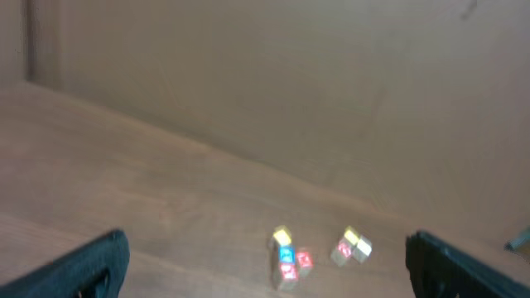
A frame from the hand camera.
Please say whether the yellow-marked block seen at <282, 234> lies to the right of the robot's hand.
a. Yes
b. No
a
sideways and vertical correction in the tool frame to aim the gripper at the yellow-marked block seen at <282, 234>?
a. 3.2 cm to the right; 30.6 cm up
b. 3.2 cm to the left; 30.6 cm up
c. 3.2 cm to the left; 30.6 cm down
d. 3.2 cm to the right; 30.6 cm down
d
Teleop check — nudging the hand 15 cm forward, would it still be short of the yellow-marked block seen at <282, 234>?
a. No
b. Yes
b
